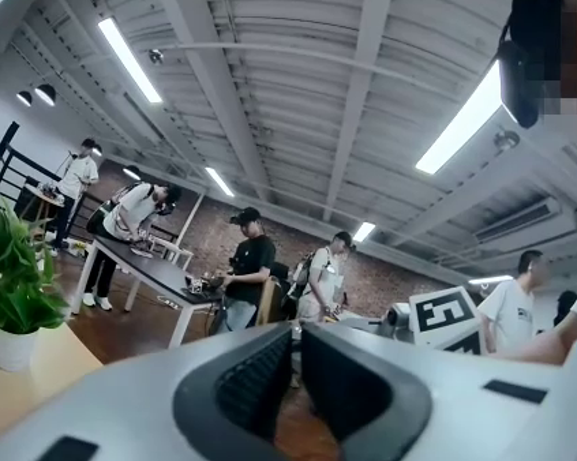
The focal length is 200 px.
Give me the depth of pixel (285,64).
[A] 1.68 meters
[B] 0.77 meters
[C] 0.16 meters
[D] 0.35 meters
A
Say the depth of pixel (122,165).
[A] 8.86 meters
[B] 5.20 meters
B
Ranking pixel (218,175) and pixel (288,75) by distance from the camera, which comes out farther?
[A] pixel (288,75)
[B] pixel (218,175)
B
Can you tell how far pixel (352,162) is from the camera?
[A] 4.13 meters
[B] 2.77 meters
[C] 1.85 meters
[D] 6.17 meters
B
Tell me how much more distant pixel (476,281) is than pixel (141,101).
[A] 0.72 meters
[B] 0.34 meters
A
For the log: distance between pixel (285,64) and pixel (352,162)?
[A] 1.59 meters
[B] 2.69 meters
A
